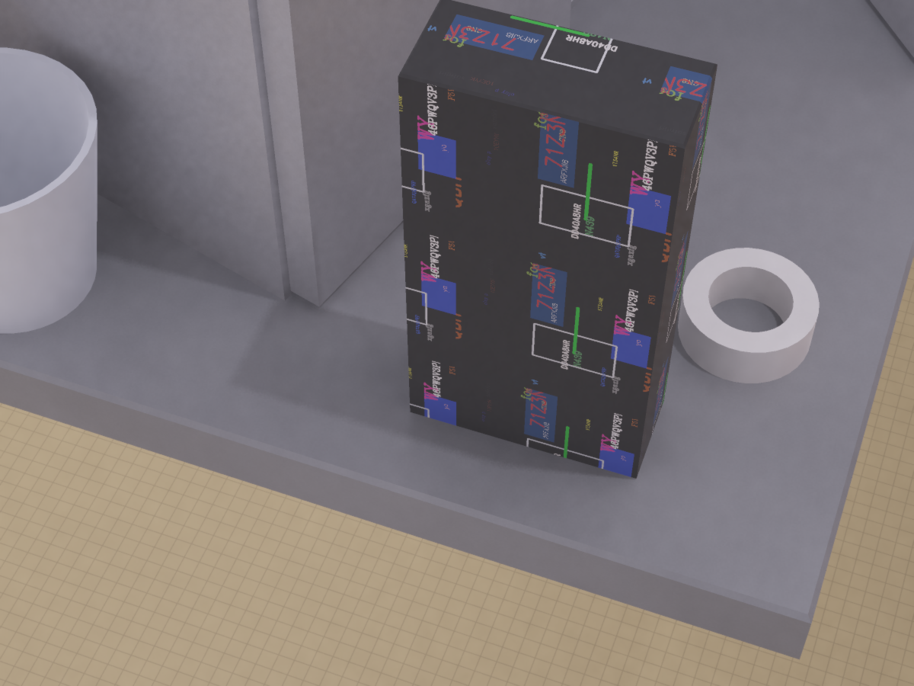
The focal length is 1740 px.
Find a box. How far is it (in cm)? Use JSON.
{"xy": [546, 229], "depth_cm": 54.3}
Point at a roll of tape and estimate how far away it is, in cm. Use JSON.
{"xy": [737, 345], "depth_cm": 64.4}
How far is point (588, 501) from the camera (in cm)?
62.5
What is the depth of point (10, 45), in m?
0.676
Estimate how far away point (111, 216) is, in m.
0.709
